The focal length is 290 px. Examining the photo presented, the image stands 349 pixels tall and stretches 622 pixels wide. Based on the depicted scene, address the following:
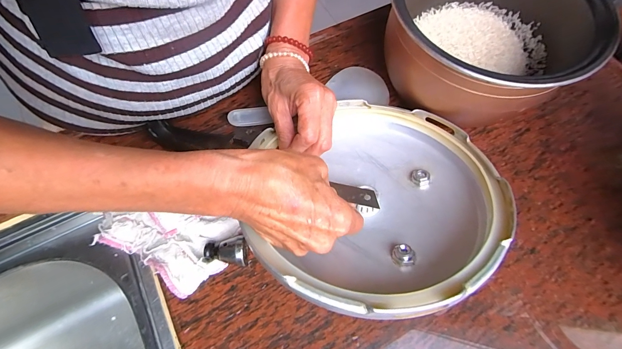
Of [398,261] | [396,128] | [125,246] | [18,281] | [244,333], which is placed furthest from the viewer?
[18,281]

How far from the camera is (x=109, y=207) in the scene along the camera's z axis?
16.9 cm

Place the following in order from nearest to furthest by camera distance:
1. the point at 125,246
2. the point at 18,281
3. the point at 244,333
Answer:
the point at 244,333, the point at 125,246, the point at 18,281

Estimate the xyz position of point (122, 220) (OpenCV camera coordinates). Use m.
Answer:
(-0.189, 0.047, 0.294)

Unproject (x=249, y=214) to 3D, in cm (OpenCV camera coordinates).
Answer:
(-4.0, 2.6, 18.8)

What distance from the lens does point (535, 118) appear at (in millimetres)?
345

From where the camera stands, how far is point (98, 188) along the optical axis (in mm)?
157

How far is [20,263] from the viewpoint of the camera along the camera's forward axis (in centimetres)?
30.7

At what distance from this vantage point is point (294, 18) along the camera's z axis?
0.952 feet

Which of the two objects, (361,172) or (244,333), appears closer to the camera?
(244,333)

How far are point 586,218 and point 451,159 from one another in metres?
0.153

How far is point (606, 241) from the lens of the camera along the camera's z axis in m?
0.288

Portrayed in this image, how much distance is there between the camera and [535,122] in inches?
13.50

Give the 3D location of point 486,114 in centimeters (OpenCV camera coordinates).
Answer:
(17.2, -5.9, 28.7)

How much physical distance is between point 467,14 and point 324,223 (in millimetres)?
346

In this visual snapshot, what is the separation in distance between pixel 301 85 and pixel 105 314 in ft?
1.534

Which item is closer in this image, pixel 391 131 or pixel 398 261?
pixel 398 261

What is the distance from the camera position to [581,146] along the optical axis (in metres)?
0.333

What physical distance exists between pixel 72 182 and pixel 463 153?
0.976 ft

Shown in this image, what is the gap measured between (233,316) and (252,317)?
0.67 inches

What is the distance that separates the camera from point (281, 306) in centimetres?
26.7

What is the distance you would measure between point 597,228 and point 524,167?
85mm
